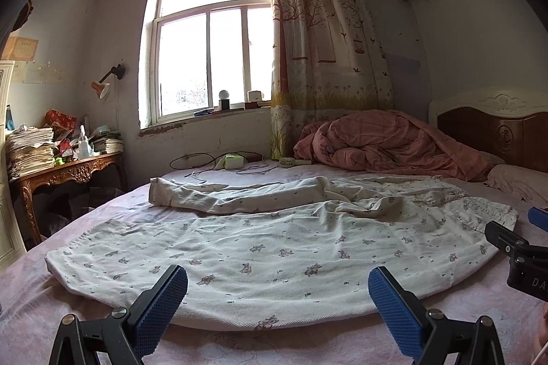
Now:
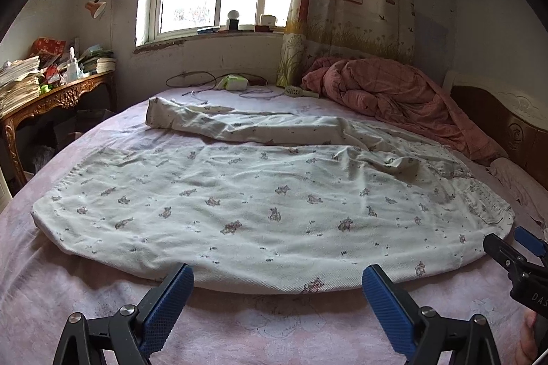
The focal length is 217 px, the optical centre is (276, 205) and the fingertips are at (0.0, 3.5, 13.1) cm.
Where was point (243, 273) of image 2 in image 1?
[205, 311]
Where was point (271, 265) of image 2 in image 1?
[231, 306]
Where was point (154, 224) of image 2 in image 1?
[143, 277]
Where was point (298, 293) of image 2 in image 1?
[253, 329]
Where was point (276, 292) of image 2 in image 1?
[233, 328]
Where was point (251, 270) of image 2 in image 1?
[213, 309]
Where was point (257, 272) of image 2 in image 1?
[217, 311]
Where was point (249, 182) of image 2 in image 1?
[229, 245]
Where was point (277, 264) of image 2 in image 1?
[237, 305]
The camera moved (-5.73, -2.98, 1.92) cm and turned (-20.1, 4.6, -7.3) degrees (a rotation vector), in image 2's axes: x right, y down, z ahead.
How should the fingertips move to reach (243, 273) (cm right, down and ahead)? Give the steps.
In image 1: (205, 311)
Lens distortion: too large to triangulate
Estimated depth: about 15.9 cm
Right of the camera: about -2.5 cm
Down from the camera: about 5.2 cm
Offset = (right, down, depth) - fingertips = (-2.5, 5.2, 15.9) - (0.0, 3.5, 13.1) = (-2.5, 1.7, 2.8) cm
Between the fingers? no
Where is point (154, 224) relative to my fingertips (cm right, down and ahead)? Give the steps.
In image 1: (143, 277)
Lens distortion: too large to triangulate
Estimated depth: about 18.9 cm
Right of the camera: about -12.1 cm
Down from the camera: about 1.9 cm
Offset = (right, down, depth) - fingertips = (-12.1, 1.9, 18.9) - (0.0, 3.5, 13.1) = (-12.1, -1.6, 5.8) cm
Between the fingers? no
